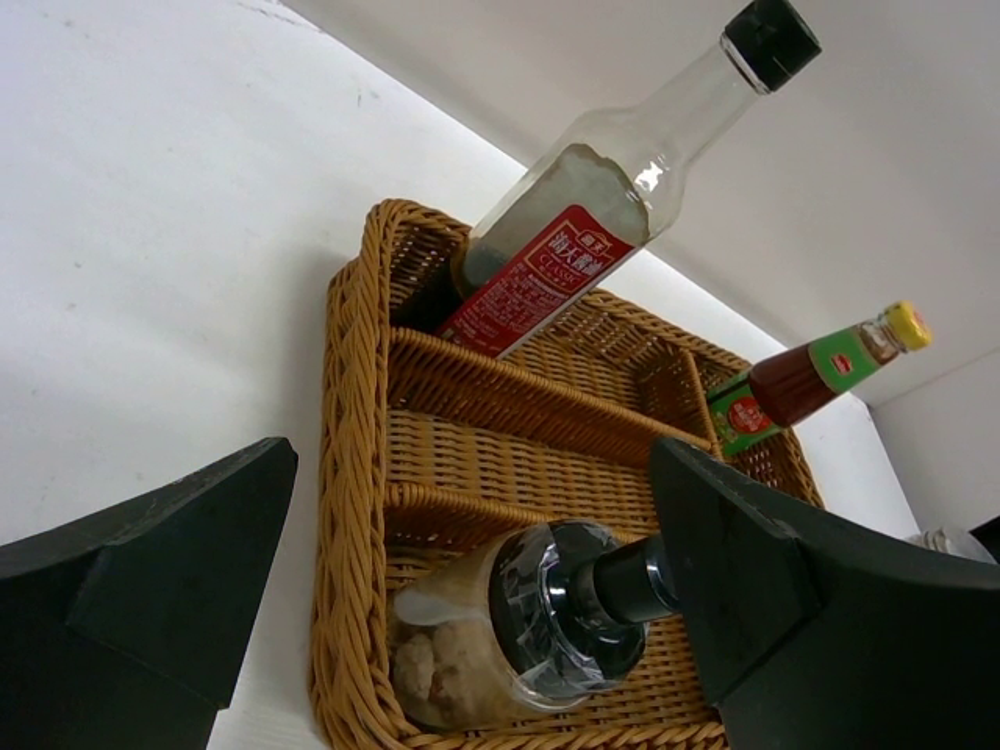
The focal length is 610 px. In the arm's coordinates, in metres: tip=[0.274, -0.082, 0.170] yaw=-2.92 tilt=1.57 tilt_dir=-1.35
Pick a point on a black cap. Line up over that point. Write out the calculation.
Black cap: at (769, 35)
Going straight down, the gripper lands at: (248, 624)
Gap right in the picture ~ 0.065 m
Gap up in the picture ~ 0.155 m
Picture right, in the arm's axes = (cos(yaw), sin(yaw)) = (cos(-2.92), sin(-2.92)) = (-0.976, -0.220)
Picture up, in the arm's axes = (-sin(yaw), cos(yaw)) = (0.220, -0.976)
Move = gap right * picture right + gap up * picture up = 0.065 * (-0.976, -0.220) + 0.155 * (0.220, -0.976) = (-0.029, -0.166) m
Target = tip + move = (0.274, -0.082) + (-0.029, -0.166) = (0.245, -0.248) m
Length of the move = sqrt((-0.029)**2 + (-0.166)**2) = 0.169 m
Already lined up (within 0.02 m)? 0.169 >= 0.02, so no
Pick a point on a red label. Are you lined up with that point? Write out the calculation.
Red label: at (574, 250)
Going straight down, the gripper lands at: (248, 624)
Gap right in the picture ~ 0.062 m
Gap up in the picture ~ 0.136 m
Picture right, in the arm's axes = (cos(yaw), sin(yaw)) = (cos(-2.92), sin(-2.92)) = (-0.976, -0.220)
Picture up, in the arm's axes = (-sin(yaw), cos(yaw)) = (0.220, -0.976)
Move = gap right * picture right + gap up * picture up = 0.062 * (-0.976, -0.220) + 0.136 * (0.220, -0.976) = (-0.031, -0.146) m
Target = tip + move = (0.274, -0.082) + (-0.031, -0.146) = (0.243, -0.228) m
Length of the move = sqrt((-0.031)**2 + (-0.146)**2) = 0.149 m
Lined up (within 0.02 m)? 0.149 >= 0.02, so no
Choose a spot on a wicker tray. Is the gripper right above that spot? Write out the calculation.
Wicker tray: at (453, 446)
Going straight down, the gripper lands at: (248, 624)
Gap right in the picture ~ 0.089 m
Gap up in the picture ~ 0.116 m
Picture right, in the arm's axes = (cos(yaw), sin(yaw)) = (cos(-2.92), sin(-2.92)) = (-0.976, -0.220)
Picture up, in the arm's axes = (-sin(yaw), cos(yaw)) = (0.220, -0.976)
Move = gap right * picture right + gap up * picture up = 0.089 * (-0.976, -0.220) + 0.116 * (0.220, -0.976) = (-0.061, -0.133) m
Target = tip + move = (0.274, -0.082) + (-0.061, -0.133) = (0.213, -0.215) m
Length of the move = sqrt((-0.061)**2 + (-0.133)**2) = 0.146 m
Lined up (within 0.02 m)? 0.146 >= 0.02, so no
